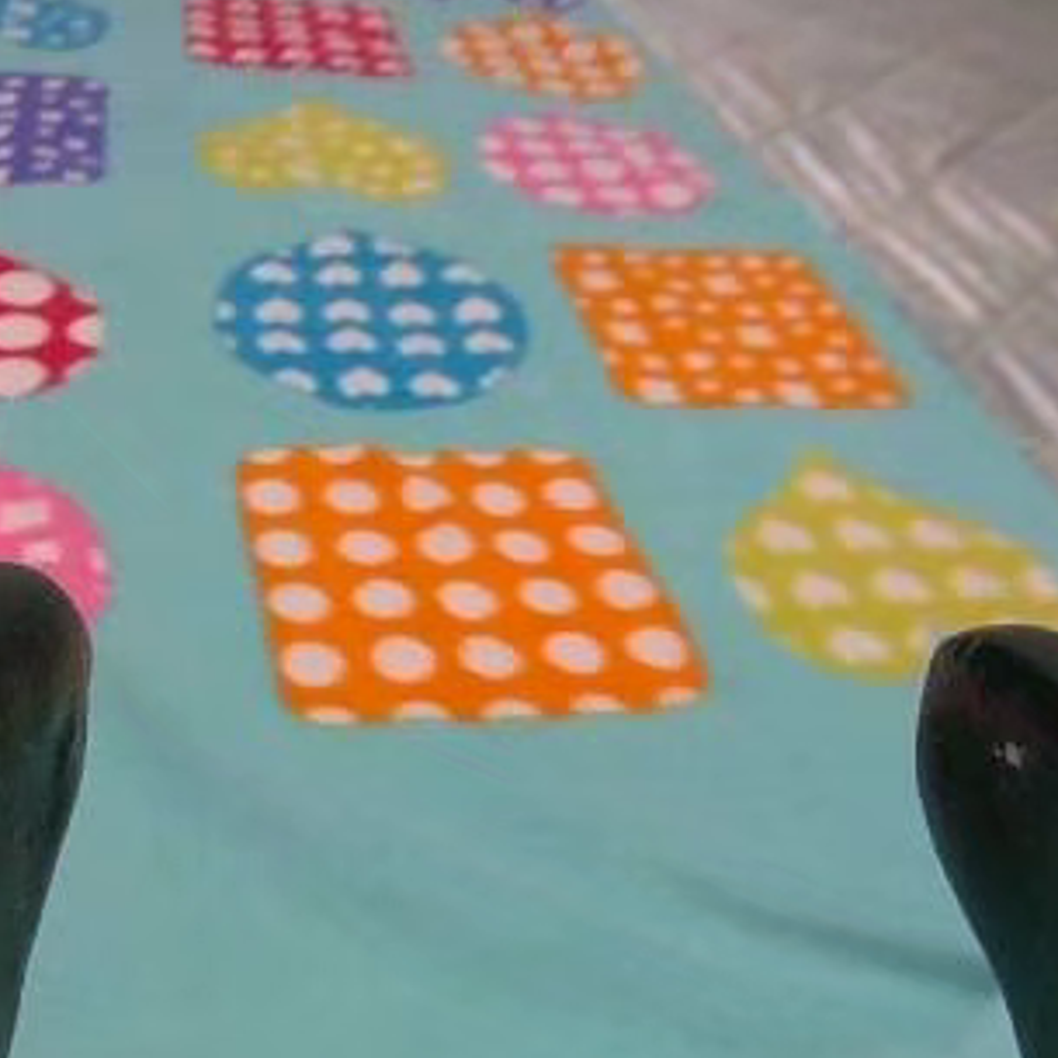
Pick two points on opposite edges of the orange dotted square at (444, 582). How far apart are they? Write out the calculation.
Actual size ≈ 13.6 cm
Edge pixels: (261, 588), (653, 577)
Apparent size = √((653 - 261)² + (588 - 577)²) = 392 px
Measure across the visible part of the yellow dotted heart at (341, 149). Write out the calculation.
Actual size ≈ 12.4 cm
Edge pixels: (203, 138), (438, 158)
Apparent size = √((438 - 203)² + (158 - 138)²) = 236 px
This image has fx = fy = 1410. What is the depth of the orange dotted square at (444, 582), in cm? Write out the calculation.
Distance from the camera = focal length · actual size / apparent size = 1410 · 13.6 / 392 = 48.9 cm
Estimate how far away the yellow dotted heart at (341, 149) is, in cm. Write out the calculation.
Distance from the camera = focal length · actual size / apparent size = 1410 · 12.4 / 236 = 74.1 cm
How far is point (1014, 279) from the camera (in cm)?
75.1
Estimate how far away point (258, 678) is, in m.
0.424
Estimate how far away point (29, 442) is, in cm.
50.1
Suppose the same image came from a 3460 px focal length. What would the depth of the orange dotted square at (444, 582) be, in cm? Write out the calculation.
Distance from the camera = focal length · actual size / apparent size = 3460 · 13.6 / 392 = 120.0 cm
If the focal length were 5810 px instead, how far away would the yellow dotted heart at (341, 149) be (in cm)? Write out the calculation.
Distance from the camera = focal length · actual size / apparent size = 5810 · 12.4 / 236 = 305.3 cm
